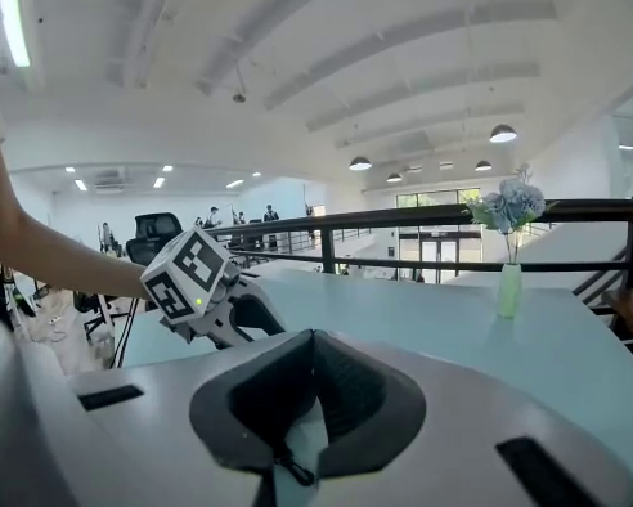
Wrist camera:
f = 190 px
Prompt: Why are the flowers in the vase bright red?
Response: They aren't red; they're pale blue.

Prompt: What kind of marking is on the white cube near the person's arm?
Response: Black and white square marker patterns

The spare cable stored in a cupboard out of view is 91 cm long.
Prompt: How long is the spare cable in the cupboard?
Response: 91 cm

Prompt: Let me know the depth of the surface at <248, 104>.
Response: 3.19 m

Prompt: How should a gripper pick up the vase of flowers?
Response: Grip the vase gently around its body and keep it upright so it doesn't tip over.

Prompt: Estimate how far from the lens the black railing located at <420, 218> is.
Response: 0.66 m

